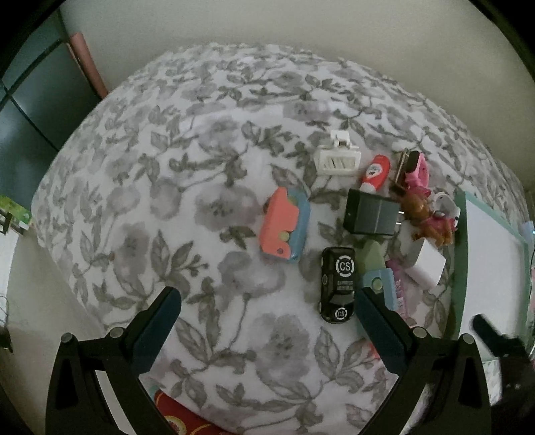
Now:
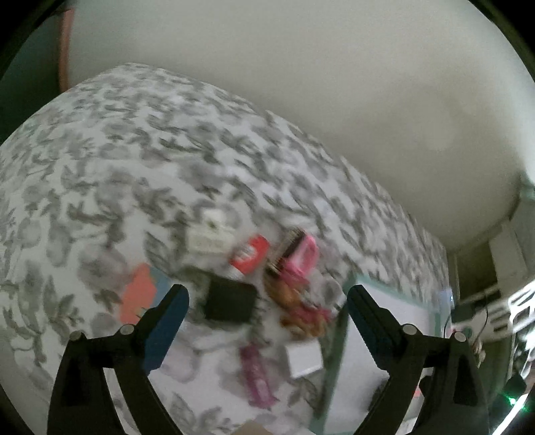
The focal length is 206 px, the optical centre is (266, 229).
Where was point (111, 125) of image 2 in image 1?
[191, 91]
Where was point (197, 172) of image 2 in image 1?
[304, 109]
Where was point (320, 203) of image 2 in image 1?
[416, 130]
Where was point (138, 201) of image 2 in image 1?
[251, 140]
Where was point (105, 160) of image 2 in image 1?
[200, 115]
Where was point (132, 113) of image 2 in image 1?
[208, 78]
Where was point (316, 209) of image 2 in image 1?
[414, 135]
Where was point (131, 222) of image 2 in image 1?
[250, 158]
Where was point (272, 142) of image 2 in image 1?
[355, 81]
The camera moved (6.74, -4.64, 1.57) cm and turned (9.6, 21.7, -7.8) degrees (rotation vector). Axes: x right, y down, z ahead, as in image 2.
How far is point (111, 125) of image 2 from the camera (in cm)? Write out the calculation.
In image 1: (191, 91)
Lens distortion: too large to triangulate
Depth by eye: about 27.0 cm
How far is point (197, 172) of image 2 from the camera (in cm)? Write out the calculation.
In image 1: (304, 109)
Lens distortion: too large to triangulate
Depth by eye: about 28.5 cm
